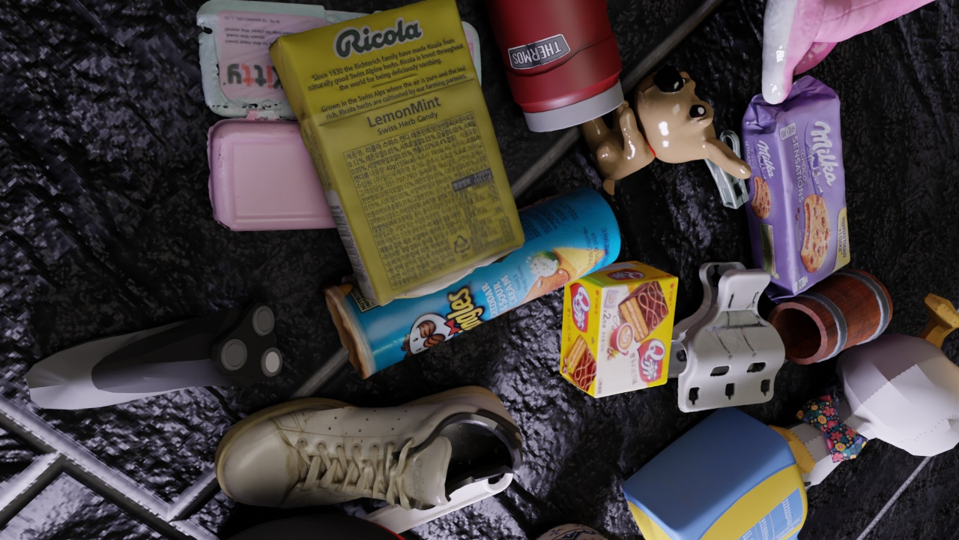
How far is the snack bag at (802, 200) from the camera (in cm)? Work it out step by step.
Endpoints: (793, 83), (806, 289)
Actual size ≈ 20.3 cm
Size in pixels = √((806 − 793)² + (289 − 83)²) = 206 px
Focal length ≈ 690 px
Distance from the camera = focal length × actual size ÷ size in pixels = 690 × 20.3 ÷ 206 = 68.0 cm
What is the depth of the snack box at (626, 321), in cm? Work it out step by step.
Endpoints: (618, 262), (618, 393)
Actual size ≈ 11.8 cm
Size in pixels = 393 − 262 = 131 px
Distance from the camera = focal length × actual size ÷ size in pixels = 690 × 11.8 ÷ 131 = 62.2 cm
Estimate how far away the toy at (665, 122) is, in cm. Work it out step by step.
Endpoints: (668, 66), (741, 180)
Actual size ≈ 11.2 cm
Size in pixels = √((741 − 668)² + (180 − 66)²) = 135 px
Distance from the camera = focal length × actual size ÷ size in pixels = 690 × 11.2 ÷ 135 = 57.2 cm
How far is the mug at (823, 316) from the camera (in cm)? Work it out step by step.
Endpoints: (781, 340), (887, 289)
Actual size ≈ 12.5 cm
Size in pixels = √((887 − 781)² + (340 − 289)²) = 118 px
Distance from the camera = focal length × actual size ÷ size in pixels = 690 × 12.5 ÷ 118 = 73.1 cm
